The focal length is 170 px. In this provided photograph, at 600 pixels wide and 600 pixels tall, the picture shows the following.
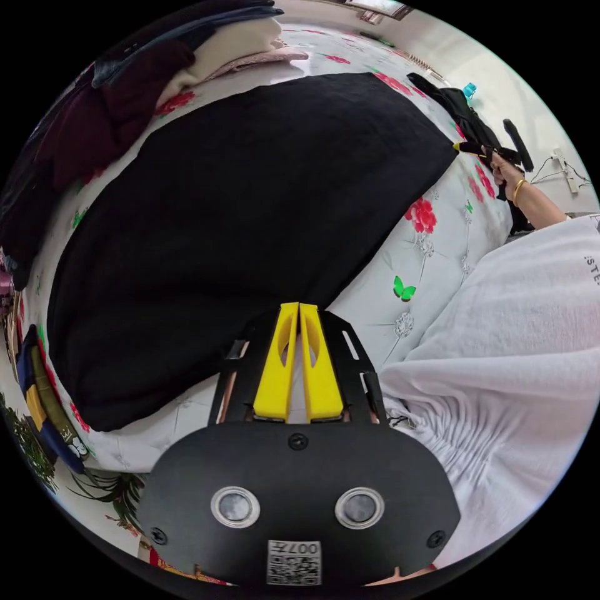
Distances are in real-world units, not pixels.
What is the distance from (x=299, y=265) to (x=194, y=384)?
0.838ft

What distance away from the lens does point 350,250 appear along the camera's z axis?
0.26 meters

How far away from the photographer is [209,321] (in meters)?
0.23

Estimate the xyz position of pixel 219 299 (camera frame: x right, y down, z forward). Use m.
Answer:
(-0.122, -0.007, 0.237)

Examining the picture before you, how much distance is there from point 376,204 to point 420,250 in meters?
0.13

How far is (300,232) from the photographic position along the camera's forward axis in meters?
0.24

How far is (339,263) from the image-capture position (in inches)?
10.26

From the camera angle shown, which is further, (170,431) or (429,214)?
(429,214)

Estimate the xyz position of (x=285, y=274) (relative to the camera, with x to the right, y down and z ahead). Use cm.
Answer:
(-2.4, -4.3, 24.8)

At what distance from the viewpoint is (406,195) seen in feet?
0.89

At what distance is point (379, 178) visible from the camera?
0.25m

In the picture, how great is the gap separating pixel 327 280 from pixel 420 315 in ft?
0.65

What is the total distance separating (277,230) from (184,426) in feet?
1.24

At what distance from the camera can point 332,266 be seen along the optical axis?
25.9cm

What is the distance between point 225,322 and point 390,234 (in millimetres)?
312

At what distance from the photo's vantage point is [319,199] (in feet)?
0.80

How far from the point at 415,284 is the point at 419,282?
11mm

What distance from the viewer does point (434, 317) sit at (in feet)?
0.96

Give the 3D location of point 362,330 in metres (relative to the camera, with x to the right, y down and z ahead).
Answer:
(0.098, 0.043, 0.273)
